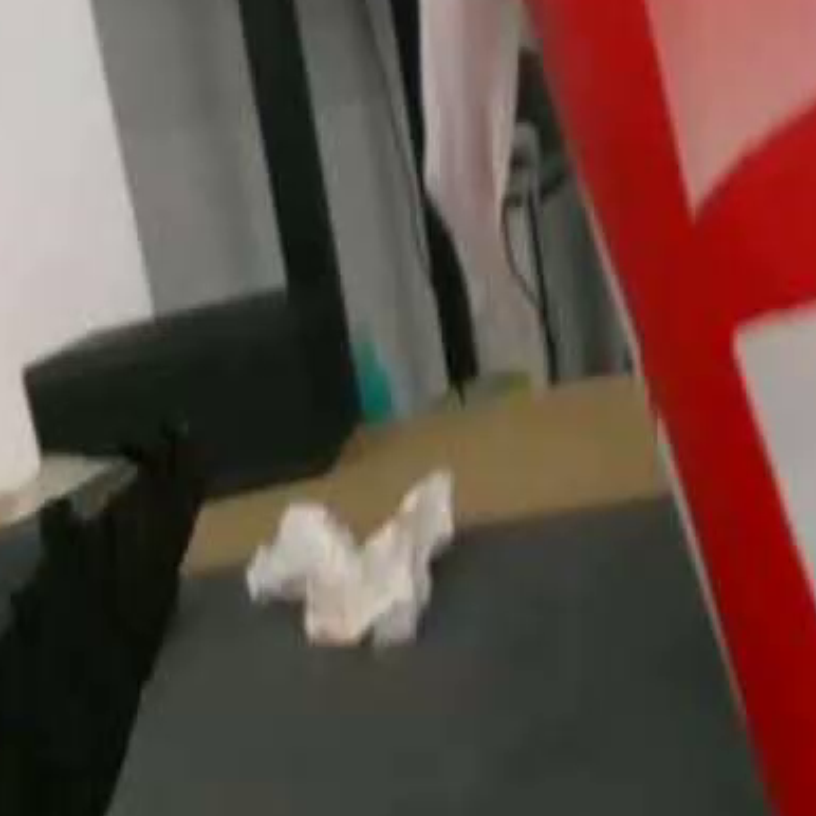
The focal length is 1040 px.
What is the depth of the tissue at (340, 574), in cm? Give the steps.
True size ≈ 10.0 cm
Edge pixels: (251, 594), (445, 551)
Size in the image = √((445 - 251)² + (594 - 551)²) = 199 px
Distance = focal length × true size / size in the image = 1040 × 10.0 / 199 = 52.3 cm
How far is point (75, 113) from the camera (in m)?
0.843
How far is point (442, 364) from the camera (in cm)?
163.4
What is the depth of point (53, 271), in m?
0.874
